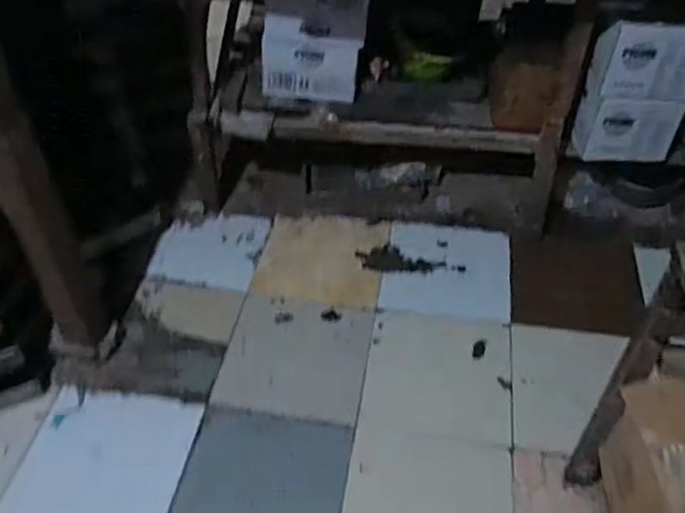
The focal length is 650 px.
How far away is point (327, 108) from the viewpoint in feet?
7.206

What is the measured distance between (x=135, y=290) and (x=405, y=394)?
0.902m

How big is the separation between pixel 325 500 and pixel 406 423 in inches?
11.66

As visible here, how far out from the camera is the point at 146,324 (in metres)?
1.944

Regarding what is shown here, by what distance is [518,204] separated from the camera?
2174mm

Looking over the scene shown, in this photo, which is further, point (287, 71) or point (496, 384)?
point (287, 71)

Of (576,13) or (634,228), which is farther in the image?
(634,228)

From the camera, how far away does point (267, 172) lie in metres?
2.486

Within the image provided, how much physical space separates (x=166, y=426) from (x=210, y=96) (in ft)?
3.463

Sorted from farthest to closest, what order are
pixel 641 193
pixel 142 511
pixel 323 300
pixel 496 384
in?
pixel 641 193 → pixel 323 300 → pixel 496 384 → pixel 142 511

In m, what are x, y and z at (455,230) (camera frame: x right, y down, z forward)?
(0.392, -0.089, 2.249)

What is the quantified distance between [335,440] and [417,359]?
1.118ft

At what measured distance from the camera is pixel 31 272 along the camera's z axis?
1686 mm

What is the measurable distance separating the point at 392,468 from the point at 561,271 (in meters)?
1.166

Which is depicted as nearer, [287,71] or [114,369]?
[114,369]

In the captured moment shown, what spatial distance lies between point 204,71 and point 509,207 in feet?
3.642

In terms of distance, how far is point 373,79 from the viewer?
2205 mm

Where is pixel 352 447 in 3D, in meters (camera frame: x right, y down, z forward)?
(0.025, 0.491, 1.667)

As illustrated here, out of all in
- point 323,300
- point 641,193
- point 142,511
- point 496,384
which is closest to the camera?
point 142,511

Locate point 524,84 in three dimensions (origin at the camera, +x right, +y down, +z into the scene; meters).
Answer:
(0.566, -0.535, 2.029)

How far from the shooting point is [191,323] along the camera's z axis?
1.935 meters

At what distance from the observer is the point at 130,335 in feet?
6.311

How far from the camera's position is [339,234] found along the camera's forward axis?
2292 mm
